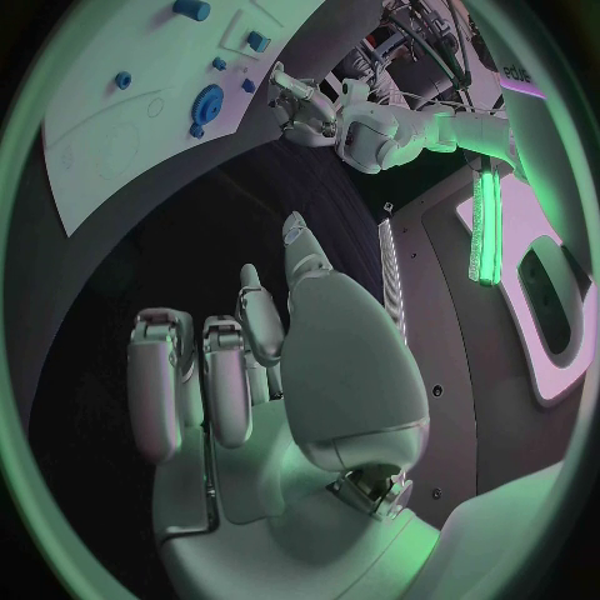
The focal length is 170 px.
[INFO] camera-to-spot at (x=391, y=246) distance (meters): 2.27
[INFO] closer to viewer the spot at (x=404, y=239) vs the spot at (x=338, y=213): spot at (x=338, y=213)
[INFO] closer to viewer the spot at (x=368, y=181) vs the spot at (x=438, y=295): spot at (x=438, y=295)
